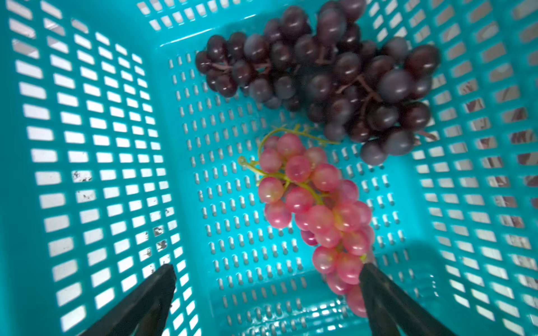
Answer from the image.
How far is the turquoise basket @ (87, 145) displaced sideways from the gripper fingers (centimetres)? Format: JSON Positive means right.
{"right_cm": -10.9}

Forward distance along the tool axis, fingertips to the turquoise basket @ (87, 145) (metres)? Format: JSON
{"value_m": 0.043}

